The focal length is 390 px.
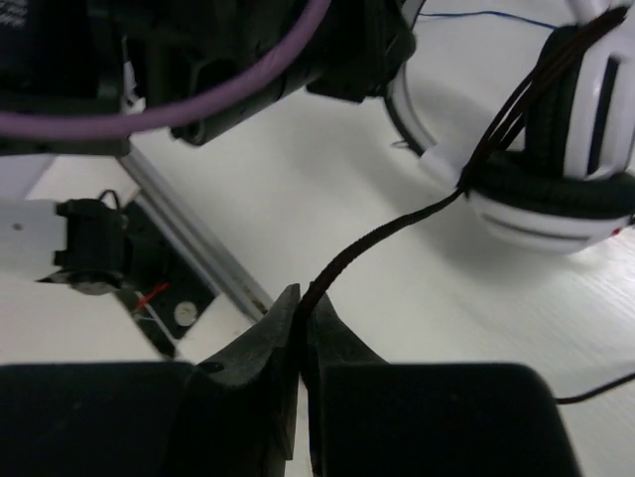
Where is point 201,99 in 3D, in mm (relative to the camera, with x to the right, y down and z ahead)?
(-45, -54, 150)

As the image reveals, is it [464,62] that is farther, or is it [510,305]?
[464,62]

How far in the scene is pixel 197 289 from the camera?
1.517 feet

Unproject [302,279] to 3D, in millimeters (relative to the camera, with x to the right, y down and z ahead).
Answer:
(-18, 41, 420)

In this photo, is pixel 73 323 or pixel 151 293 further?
pixel 73 323

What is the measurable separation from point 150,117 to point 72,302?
50.2 cm

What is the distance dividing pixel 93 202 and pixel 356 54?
0.294 meters

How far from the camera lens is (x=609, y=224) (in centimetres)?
22.7

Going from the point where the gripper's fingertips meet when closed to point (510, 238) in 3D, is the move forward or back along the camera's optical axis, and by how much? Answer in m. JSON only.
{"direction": "forward", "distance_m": 0.111}

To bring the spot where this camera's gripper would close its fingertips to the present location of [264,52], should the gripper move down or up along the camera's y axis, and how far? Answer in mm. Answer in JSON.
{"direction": "up", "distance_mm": 89}

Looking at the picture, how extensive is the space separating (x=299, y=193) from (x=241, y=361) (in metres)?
0.373

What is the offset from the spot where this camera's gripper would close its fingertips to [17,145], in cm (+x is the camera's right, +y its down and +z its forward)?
(-11.8, -5.8, 0.9)

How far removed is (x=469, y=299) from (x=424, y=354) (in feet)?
0.213

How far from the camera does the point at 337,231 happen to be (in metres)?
0.415

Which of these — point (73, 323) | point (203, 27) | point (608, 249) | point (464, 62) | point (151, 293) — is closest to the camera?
point (203, 27)

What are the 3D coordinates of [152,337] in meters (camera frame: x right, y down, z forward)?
(-0.206, 0.118, 0.480)

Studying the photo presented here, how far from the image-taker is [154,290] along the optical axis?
1.567 feet

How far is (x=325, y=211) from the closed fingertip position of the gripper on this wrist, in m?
0.281

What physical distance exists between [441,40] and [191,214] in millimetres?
350

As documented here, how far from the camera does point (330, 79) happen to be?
238 millimetres

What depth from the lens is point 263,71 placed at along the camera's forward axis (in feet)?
0.481

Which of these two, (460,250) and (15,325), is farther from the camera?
(15,325)

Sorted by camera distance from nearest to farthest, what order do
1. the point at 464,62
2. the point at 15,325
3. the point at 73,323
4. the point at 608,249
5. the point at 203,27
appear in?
the point at 203,27
the point at 608,249
the point at 464,62
the point at 73,323
the point at 15,325

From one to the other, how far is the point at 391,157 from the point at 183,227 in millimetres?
272

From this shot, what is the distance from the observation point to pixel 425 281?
37.2 centimetres

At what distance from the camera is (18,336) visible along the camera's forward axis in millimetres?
574

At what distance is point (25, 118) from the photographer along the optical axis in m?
0.136
